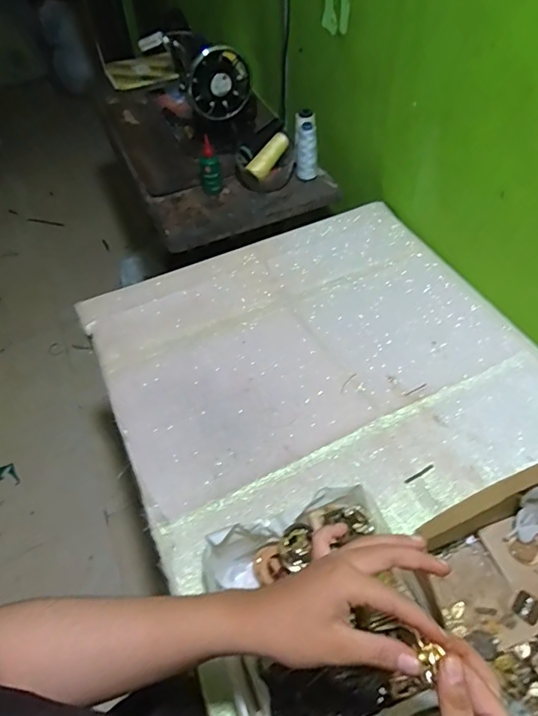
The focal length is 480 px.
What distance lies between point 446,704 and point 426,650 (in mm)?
30

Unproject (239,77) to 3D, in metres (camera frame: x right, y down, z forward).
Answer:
(-0.058, -0.557, 0.954)

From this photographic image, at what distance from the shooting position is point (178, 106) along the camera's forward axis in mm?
1196

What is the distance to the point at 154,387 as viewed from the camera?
2.352ft

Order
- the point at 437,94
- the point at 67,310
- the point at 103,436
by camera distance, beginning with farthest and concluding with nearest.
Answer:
the point at 67,310
the point at 103,436
the point at 437,94

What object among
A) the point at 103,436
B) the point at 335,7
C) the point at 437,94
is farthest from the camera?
the point at 103,436

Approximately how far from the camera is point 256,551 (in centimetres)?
54.1

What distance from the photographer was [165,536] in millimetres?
575

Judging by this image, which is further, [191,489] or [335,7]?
[335,7]

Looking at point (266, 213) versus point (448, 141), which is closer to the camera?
point (448, 141)

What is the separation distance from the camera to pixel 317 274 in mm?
841

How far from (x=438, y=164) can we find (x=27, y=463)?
1.362 m

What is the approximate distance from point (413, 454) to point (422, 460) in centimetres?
1.4

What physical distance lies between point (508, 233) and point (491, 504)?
16.14 inches

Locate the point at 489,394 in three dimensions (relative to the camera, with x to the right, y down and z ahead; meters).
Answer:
(0.307, 0.051, 0.675)

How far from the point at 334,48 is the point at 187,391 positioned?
71.7 centimetres

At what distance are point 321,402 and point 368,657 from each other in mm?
392

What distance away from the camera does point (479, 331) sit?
2.430ft

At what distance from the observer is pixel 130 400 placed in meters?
0.700

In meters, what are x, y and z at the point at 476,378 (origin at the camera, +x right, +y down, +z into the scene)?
(0.296, 0.030, 0.691)

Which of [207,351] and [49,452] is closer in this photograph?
[207,351]

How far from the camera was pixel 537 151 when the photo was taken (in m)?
0.602

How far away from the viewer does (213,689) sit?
1.601 feet
